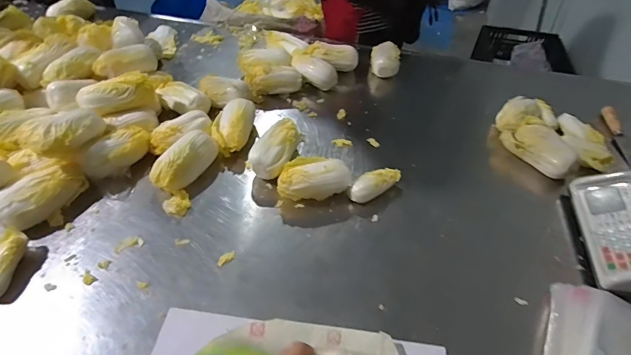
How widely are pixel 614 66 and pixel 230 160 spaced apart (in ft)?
4.979

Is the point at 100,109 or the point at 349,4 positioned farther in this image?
the point at 349,4

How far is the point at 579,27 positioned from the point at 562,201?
1.574 meters

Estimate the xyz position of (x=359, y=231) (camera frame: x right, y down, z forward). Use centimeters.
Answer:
(8.4, 10.2, 71.2)

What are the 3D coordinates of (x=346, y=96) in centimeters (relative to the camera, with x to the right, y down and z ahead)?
(7.9, -20.8, 97.4)

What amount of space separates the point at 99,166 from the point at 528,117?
926 mm

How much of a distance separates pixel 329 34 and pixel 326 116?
379 mm

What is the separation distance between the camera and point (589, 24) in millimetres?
1647

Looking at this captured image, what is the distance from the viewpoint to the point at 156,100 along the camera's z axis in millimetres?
870

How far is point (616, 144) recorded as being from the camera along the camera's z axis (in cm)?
88.3

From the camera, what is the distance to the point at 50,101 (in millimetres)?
801

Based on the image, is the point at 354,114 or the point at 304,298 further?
the point at 354,114

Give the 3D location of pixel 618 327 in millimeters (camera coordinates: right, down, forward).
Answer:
(466, 230, 582)

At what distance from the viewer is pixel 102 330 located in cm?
57.9

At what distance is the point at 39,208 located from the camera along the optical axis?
0.676m

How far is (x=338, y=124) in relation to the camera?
3.028 ft

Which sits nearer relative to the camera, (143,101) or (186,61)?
(143,101)

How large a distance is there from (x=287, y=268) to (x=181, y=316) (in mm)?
187

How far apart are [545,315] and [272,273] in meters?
0.453

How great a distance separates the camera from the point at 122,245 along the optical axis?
0.667 meters

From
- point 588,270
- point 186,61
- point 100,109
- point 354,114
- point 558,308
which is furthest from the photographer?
point 186,61

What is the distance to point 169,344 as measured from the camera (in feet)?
1.833

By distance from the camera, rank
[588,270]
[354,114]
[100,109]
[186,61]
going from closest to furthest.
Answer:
[588,270] < [100,109] < [354,114] < [186,61]
